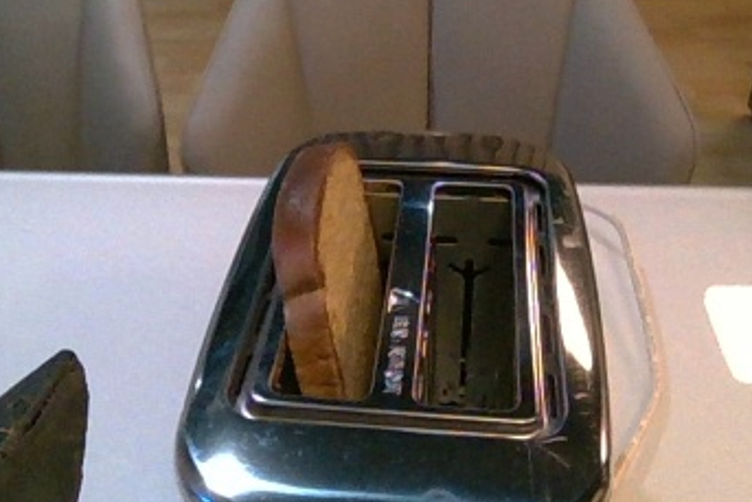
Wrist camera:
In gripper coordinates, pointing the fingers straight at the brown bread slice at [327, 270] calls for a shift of 2.6 centimetres left and 12.8 centimetres down.
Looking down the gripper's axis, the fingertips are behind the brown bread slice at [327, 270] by 20.5 centimetres.
